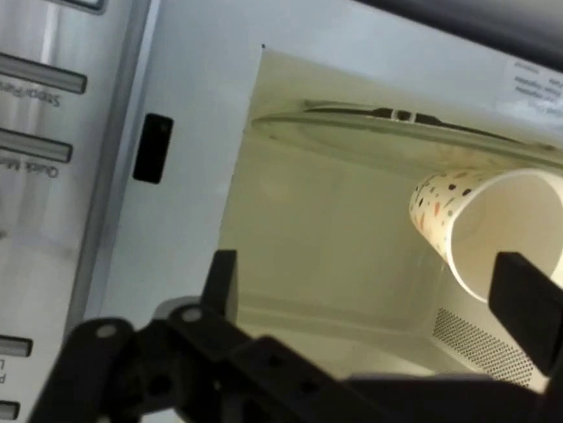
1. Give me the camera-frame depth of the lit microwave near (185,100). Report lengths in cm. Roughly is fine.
19 cm
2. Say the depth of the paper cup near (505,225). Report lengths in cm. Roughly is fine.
36 cm
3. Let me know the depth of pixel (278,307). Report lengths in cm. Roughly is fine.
53 cm
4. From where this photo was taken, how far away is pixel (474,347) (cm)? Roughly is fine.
49 cm
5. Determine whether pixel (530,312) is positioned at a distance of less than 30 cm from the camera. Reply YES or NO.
YES
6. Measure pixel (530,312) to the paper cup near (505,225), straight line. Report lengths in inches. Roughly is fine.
9 in
